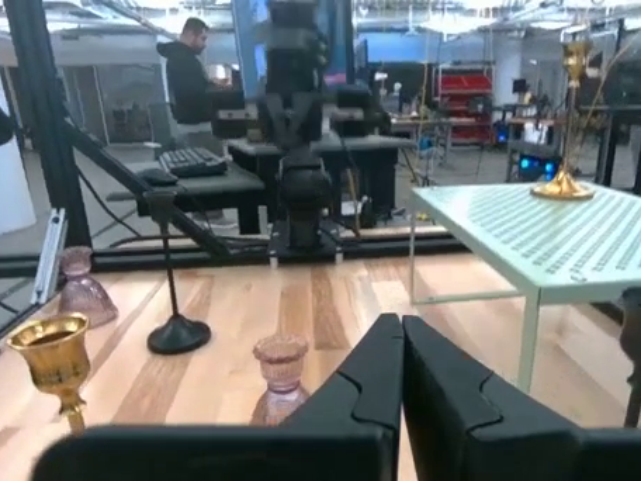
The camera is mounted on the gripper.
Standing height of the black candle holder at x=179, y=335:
166 mm
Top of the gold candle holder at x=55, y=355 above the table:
162 mm
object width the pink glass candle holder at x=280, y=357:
30 mm
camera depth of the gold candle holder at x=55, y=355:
205 mm
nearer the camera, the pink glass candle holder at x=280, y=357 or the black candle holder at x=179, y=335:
the pink glass candle holder
